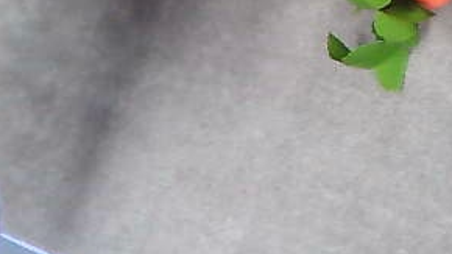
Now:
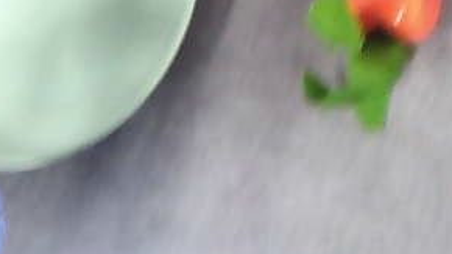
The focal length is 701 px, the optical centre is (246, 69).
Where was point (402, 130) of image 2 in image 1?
[419, 90]
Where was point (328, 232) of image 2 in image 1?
[346, 183]
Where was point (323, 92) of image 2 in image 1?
[345, 52]
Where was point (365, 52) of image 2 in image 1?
[390, 10]
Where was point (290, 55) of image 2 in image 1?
[314, 22]
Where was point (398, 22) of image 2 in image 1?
out of view
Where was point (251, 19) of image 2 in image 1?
out of view
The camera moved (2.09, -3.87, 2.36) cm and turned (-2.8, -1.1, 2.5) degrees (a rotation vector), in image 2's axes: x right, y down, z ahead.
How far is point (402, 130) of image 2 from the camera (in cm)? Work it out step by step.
Same point in image 1: (419, 90)
Lens distortion: small
With the camera's turn undone = (419, 90) rotated by (2.8, 1.1, -2.5) degrees = (433, 48)
Shift in y = 48 - 130 = -82 px
Pixels from centre = 48 - 69 = -21 px
Depth = (focal length * move down - pixels from centre * move ahead) / shift = (701 * (-3.87) - (-21) * 2.36) / (-82) = (-2712.87 - (-49.56)) / (-82) = -2663.31 / (-82) = 32.5 cm
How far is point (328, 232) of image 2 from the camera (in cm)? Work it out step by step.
Same point in image 1: (346, 183)
Lens distortion: small
With the camera's turn undone = (346, 183) rotated by (2.8, 1.1, -2.5) degrees = (363, 144)
Shift in y = 144 - 232 = -88 px
Pixels from centre = 144 - 69 = 75 px
Depth = (focal length * move down - pixels from centre * move ahead) / shift = (701 * (-3.87) - 75 * 2.36) / (-88) = (-2712.87 - 177) / (-88) = -2889.87 / (-88) = 32.8 cm
